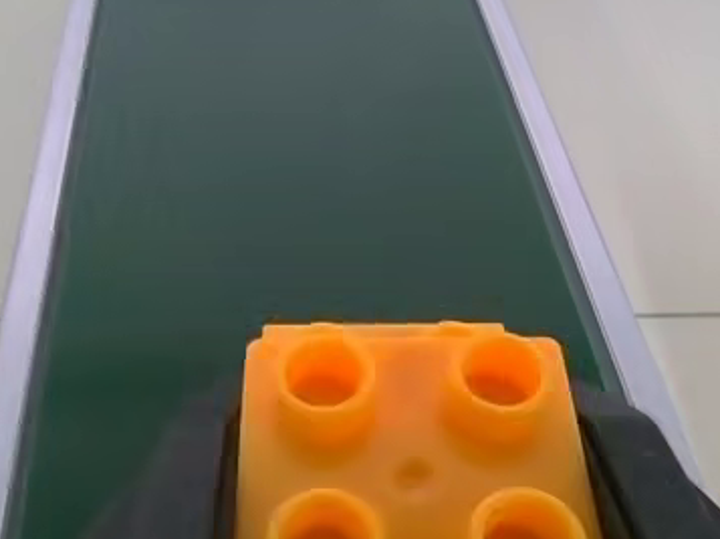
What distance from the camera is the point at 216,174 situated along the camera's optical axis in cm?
14.0

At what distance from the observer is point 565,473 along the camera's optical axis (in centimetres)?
7.2

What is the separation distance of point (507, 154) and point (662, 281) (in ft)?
0.34

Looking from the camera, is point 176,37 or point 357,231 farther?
point 176,37

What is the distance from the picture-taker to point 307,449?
0.07 metres

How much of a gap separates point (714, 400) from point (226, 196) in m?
0.14

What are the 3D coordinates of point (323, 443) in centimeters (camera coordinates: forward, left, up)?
(7.2, 0.3, -1.6)

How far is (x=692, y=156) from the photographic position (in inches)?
10.64

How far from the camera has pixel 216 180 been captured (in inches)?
5.48

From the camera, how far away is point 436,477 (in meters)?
0.07

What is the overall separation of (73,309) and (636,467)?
8.3 cm

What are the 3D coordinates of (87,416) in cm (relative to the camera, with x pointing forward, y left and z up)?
(10.3, 3.6, -1.9)

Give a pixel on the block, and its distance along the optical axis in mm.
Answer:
(416, 497), 68 mm

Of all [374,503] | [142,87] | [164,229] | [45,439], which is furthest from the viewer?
[142,87]

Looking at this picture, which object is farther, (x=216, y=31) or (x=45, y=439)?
(x=216, y=31)

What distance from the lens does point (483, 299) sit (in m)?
0.12

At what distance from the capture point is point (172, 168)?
0.14 meters

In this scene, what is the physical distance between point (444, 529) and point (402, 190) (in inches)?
3.24
